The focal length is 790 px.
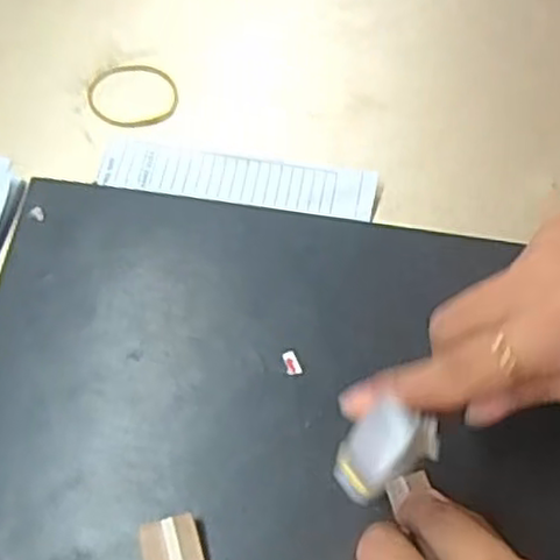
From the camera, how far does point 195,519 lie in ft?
1.086

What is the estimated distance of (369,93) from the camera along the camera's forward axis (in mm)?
436

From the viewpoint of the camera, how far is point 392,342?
358 millimetres

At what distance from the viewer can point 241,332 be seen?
36.6cm

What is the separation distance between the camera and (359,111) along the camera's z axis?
43.2cm

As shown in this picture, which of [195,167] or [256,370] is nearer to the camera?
[256,370]

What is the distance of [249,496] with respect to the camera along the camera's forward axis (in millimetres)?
335

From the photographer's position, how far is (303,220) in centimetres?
38.7

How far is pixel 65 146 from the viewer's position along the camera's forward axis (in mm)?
443

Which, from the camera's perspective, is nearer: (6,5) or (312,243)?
(312,243)

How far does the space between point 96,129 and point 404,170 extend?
0.167 meters

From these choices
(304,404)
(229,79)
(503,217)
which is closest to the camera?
(304,404)

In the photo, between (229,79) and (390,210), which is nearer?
(390,210)

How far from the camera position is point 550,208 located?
0.399m

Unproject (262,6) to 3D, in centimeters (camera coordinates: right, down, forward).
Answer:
(-0.7, -15.8, 47.2)

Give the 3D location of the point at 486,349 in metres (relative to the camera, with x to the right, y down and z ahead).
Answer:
(0.071, 0.024, 0.262)

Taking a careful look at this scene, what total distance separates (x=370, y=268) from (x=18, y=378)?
16.5cm

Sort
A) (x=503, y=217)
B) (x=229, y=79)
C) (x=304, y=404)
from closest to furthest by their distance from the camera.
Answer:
1. (x=304, y=404)
2. (x=503, y=217)
3. (x=229, y=79)

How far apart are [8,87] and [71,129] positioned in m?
0.048

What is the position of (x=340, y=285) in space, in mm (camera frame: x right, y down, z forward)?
(30, 3, 370)

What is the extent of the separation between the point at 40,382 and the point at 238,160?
0.488 feet

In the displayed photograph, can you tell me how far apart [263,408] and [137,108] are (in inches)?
7.50

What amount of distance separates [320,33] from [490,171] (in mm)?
127
